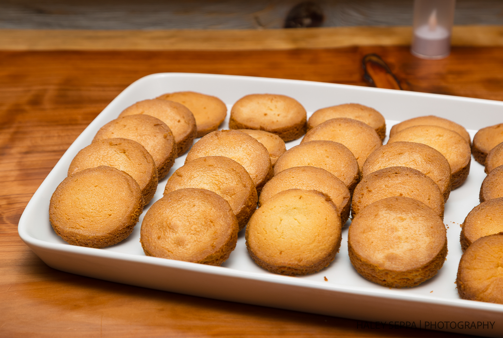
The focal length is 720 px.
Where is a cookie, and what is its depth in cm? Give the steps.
Location: (190, 228)
Edges: (142, 227), (237, 228)
Apparent span = √((237 - 142)² + (228 - 227)²) = 95 px
True span ≈ 6.4 cm
Depth = focal length × true span / apparent span = 720 × 6.4 / 95 = 48.5 cm
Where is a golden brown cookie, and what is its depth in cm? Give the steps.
Location: (398, 243)
Edges: (347, 242), (446, 243)
Apparent span = √((446 - 347)² + (243 - 242)²) = 99 px
True span ≈ 6.5 cm
Depth = focal length × true span / apparent span = 720 × 6.5 / 99 = 47.3 cm
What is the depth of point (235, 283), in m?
0.459
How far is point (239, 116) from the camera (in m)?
0.645
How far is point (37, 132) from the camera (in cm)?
69.0
